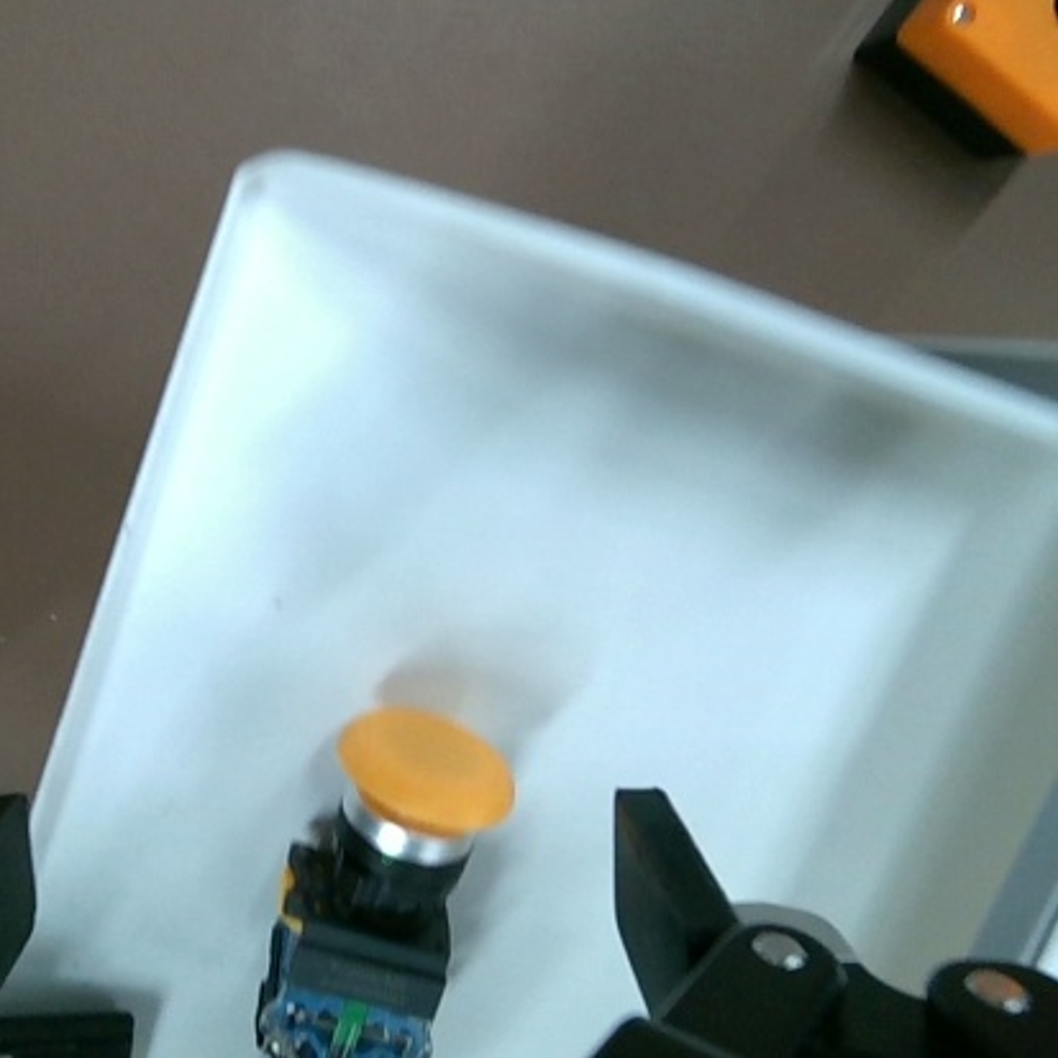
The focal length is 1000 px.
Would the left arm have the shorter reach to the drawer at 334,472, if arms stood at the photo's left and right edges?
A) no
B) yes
B
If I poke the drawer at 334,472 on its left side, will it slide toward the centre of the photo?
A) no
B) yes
B
